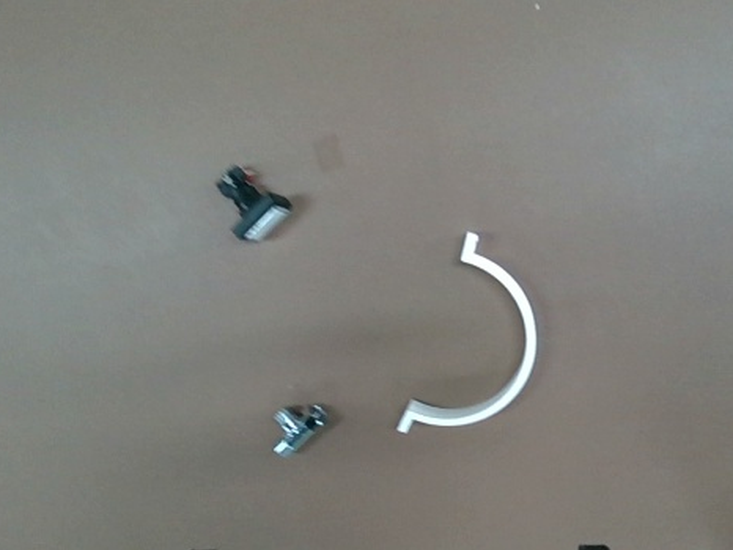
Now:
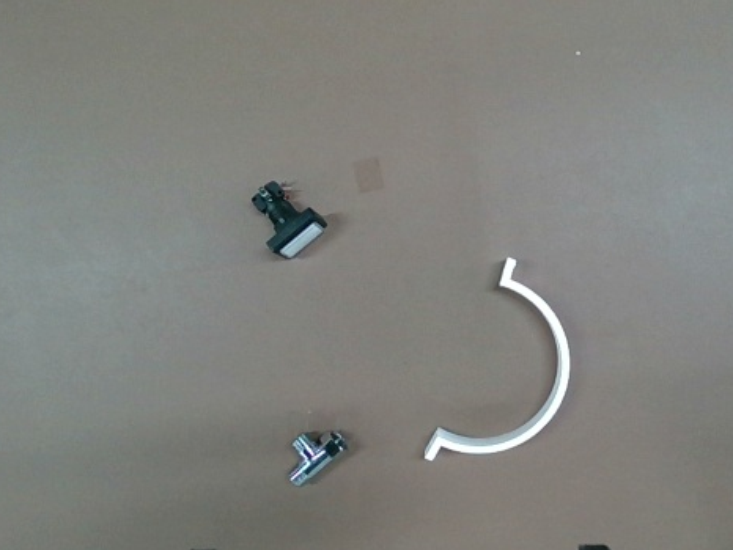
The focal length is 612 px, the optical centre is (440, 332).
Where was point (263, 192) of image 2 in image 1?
[226, 178]
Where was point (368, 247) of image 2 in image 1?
[333, 226]
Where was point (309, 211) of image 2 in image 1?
[270, 195]
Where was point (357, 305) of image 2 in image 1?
[327, 284]
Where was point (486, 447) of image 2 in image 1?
[459, 418]
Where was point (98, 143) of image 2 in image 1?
[69, 136]
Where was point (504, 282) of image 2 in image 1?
[465, 257]
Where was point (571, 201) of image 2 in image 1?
[535, 169]
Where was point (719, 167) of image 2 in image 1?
[693, 123]
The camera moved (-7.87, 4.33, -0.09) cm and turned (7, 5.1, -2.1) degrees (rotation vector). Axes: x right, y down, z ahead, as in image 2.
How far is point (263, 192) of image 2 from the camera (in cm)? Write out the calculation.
In image 1: (226, 178)
Lens distortion: small
Corrected for the turn = (226, 178) rotated by (-7, -5.1, 2.1) degrees = (173, 243)
Shift in x = 173 − 263 = -90 px
Pixels from centre = 173 − 440 = -267 px
Depth = (focal length × move right − pixels from centre × move ahead) / shift = (612 × (-7.87) − (-267) × (-0.09)) / (-90) = (-4816.44 − 24.03) / (-90) = -4840.47 / (-90) = 53.8 cm
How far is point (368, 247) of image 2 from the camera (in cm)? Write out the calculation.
In image 1: (333, 226)
Lens distortion: small
Corrected for the turn = (333, 226) rotated by (-7, -5.1, 2.1) degrees = (280, 296)
Shift in x = 280 − 368 = -88 px
Pixels from centre = 280 − 440 = -160 px
Depth = (focal length × move right − pixels from centre × move ahead) / shift = (612 × (-7.87) − (-160) × (-0.09)) / (-88) = (-4816.44 − 14.4) / (-88) = -4830.84 / (-88) = 54.9 cm
